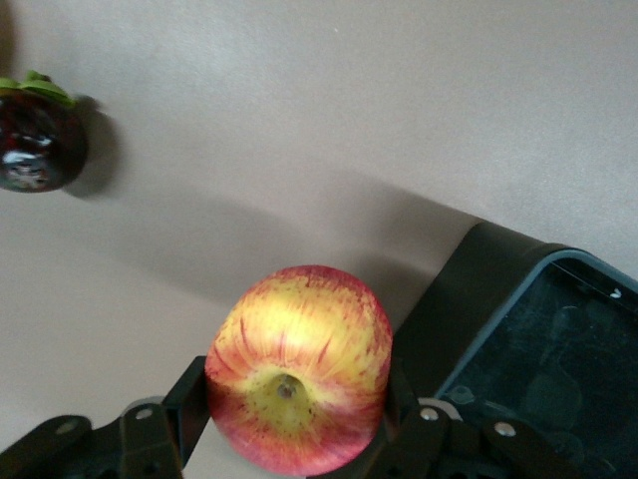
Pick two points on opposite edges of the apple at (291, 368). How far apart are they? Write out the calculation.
Physical size ≈ 6.3 cm
Edge pixels: (207, 355), (385, 383)
Apparent size = sqrt((385 - 207)^2 + (383 - 355)^2) = 180 px
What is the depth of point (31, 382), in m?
0.308
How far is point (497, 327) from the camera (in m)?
0.258
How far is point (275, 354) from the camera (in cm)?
12.5
